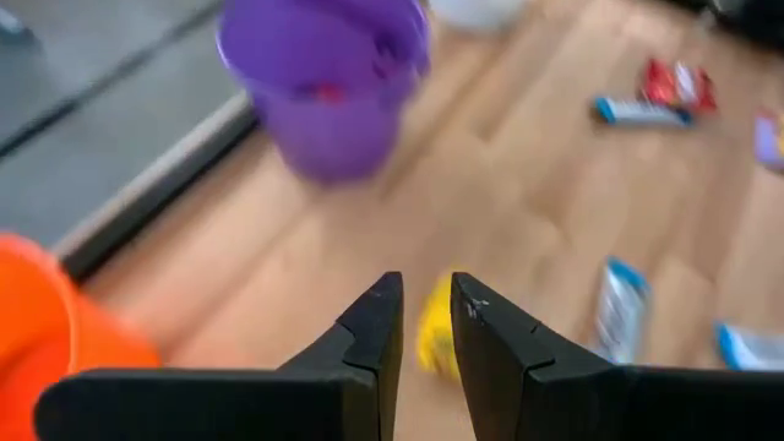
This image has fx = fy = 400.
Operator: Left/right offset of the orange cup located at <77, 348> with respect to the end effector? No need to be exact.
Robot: That's 16 centimetres left.
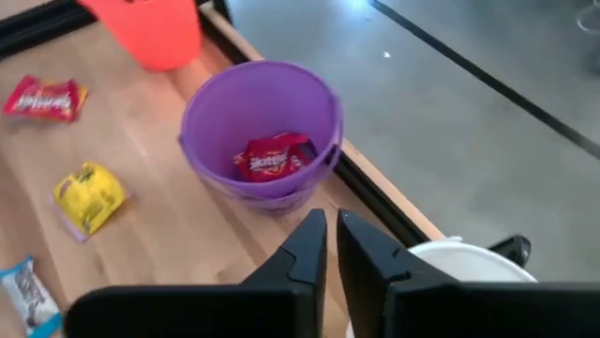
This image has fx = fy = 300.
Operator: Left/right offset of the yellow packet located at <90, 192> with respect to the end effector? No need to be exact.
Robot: That's 27 centimetres left.
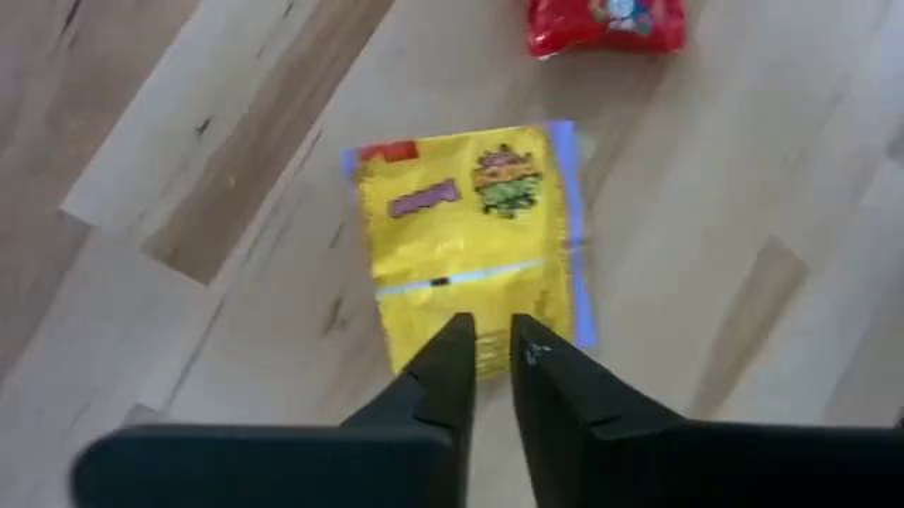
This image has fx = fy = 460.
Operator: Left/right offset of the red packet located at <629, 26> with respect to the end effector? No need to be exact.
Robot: That's 5 centimetres right.
